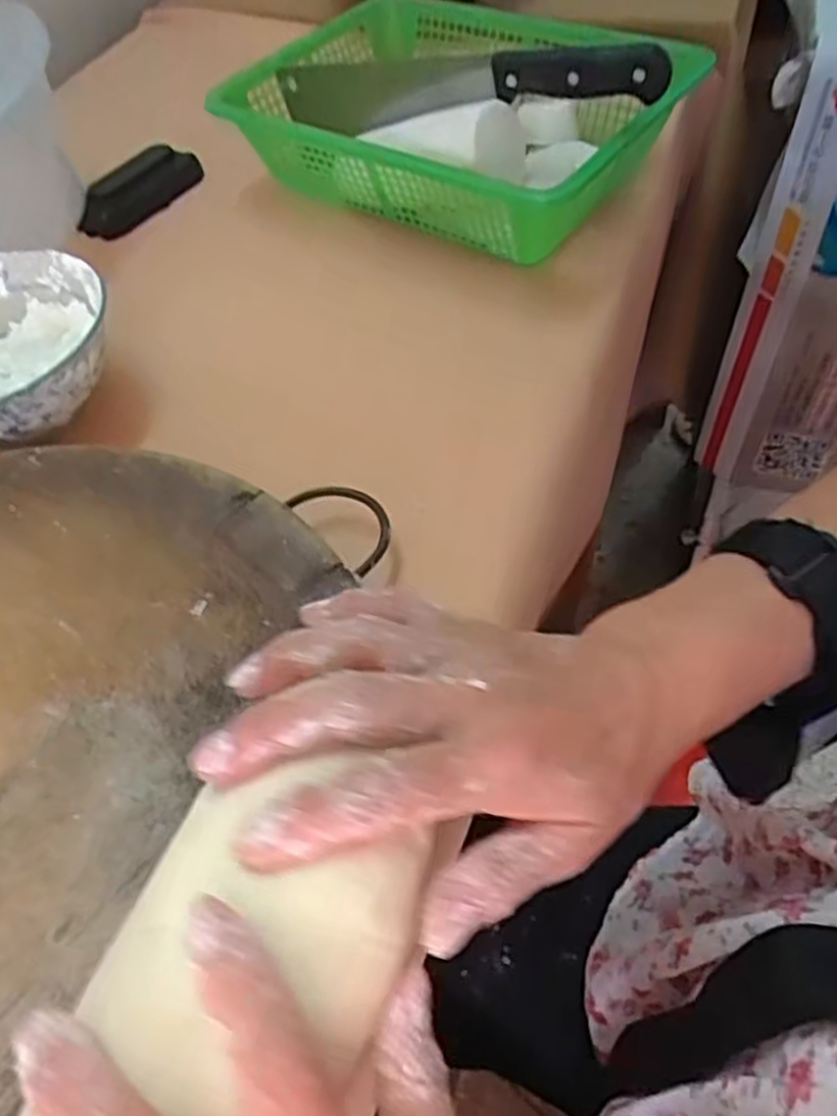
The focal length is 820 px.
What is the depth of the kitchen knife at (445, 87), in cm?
54.8
